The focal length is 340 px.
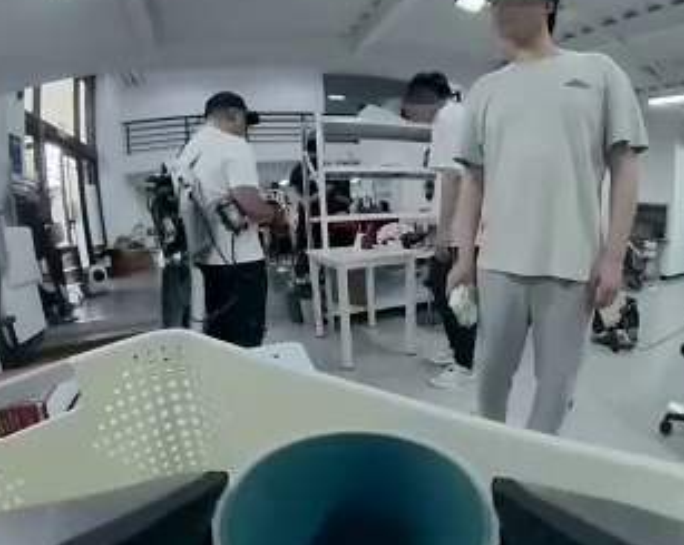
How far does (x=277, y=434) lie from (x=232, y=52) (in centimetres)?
373.4

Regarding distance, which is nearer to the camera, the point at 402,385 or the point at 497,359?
the point at 497,359

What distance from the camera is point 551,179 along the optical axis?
774mm

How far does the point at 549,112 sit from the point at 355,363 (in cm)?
185.7

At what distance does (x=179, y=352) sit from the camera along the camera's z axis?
0.839ft

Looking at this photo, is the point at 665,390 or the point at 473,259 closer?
the point at 473,259

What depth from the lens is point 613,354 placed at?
2.02 m

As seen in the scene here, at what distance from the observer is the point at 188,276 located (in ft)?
4.91

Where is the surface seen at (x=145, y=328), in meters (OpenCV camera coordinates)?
(-1.833, 0.480, 2.896)

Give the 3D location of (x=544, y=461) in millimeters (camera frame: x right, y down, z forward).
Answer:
(77, 71, 103)

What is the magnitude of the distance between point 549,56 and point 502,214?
0.47 metres

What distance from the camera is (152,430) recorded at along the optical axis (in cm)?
23.8

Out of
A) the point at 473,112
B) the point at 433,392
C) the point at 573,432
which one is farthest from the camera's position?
the point at 433,392

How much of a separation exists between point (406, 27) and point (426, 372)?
3.22 m

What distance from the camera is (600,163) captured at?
2.408 feet

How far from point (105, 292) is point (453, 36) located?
541.5 cm

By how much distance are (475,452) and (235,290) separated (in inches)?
60.80

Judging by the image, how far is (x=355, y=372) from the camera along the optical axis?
2.10 meters

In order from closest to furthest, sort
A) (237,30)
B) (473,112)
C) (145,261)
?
(473,112) < (237,30) < (145,261)

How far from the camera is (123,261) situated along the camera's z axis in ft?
19.65

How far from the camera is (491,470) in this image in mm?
114

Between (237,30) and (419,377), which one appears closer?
(419,377)

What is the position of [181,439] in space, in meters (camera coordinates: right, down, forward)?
(-0.140, 0.139, 0.253)
